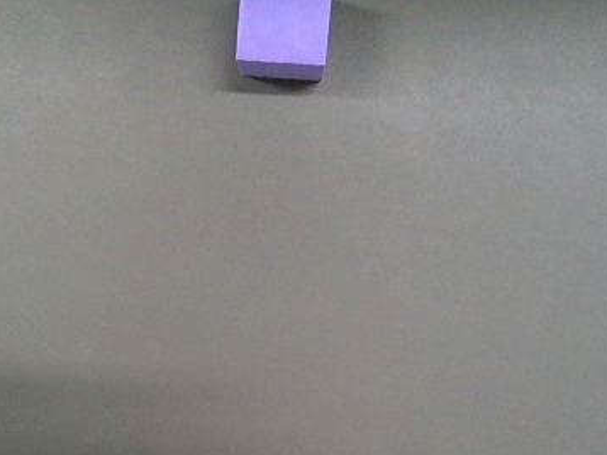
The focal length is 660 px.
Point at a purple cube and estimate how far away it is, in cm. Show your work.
Location: (284, 11)
Edges: (238, 20), (327, 26)
Apparent size = sqrt((327 - 238)^2 + (26 - 20)^2) = 89 px
Physical size ≈ 6.1 cm
Distance from the camera = focal length * physical size / apparent size = 660 * 6.1 / 89 = 45.2 cm
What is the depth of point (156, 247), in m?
0.53
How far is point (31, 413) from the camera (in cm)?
56.1
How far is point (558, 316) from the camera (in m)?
0.51
